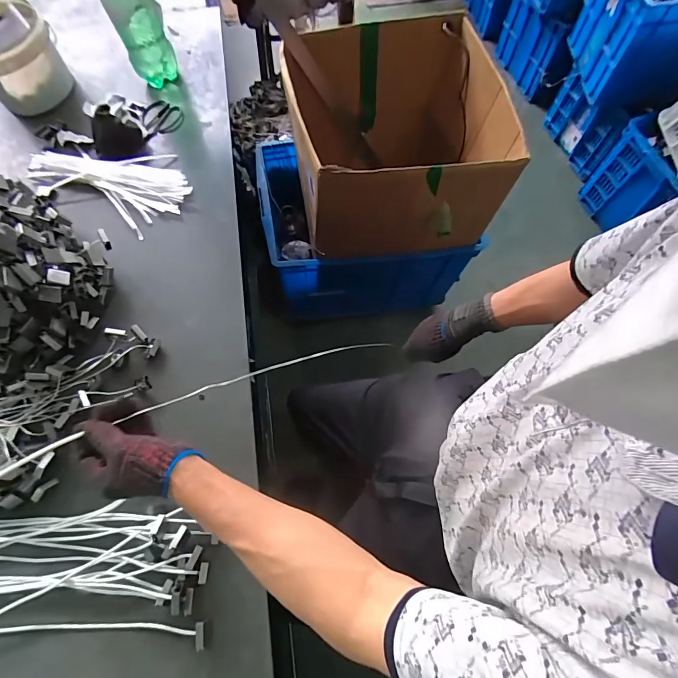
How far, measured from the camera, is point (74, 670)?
48.5 cm

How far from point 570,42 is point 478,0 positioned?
0.569 m

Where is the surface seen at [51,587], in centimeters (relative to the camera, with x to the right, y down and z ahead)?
(-41.5, 35.8, 50.1)

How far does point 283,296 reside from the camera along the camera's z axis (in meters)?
1.467

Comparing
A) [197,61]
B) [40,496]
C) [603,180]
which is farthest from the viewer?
[603,180]

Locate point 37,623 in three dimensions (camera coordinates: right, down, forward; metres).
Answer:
(-0.437, 0.413, 0.500)

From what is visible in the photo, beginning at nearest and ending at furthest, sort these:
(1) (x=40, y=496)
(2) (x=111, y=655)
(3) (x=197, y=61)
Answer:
1. (2) (x=111, y=655)
2. (1) (x=40, y=496)
3. (3) (x=197, y=61)

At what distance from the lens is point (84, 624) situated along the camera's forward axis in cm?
50.4

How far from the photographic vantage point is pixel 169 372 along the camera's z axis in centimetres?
65.1

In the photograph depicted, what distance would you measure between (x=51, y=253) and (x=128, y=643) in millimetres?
602

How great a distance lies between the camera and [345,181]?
0.806 metres

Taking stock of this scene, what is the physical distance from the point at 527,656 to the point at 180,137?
1013 mm

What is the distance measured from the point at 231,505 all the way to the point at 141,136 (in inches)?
32.43

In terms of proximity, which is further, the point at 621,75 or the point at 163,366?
the point at 621,75

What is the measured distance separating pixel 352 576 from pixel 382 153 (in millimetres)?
1216

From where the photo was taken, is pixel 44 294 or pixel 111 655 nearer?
pixel 111 655

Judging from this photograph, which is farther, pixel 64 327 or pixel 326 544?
pixel 64 327

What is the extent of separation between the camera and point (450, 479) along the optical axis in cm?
41.9

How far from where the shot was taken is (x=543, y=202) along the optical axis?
156.6cm

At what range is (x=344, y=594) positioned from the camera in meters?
0.329

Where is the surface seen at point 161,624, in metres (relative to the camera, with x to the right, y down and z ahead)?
(-0.256, 0.413, 0.507)

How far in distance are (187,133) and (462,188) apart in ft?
2.047

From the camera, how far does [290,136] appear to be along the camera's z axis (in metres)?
1.285
